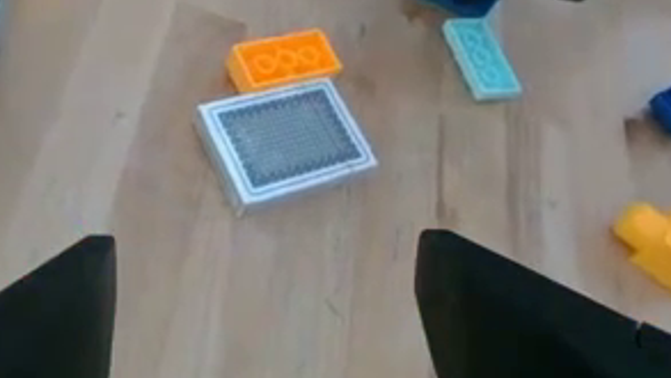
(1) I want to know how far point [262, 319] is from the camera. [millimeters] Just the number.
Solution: 391
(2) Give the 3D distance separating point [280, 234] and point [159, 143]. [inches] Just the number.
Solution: 3.4
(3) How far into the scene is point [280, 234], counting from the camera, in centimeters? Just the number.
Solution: 41.9
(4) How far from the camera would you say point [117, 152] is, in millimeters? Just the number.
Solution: 403
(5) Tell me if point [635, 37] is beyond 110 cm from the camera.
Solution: no
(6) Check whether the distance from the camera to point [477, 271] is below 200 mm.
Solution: yes
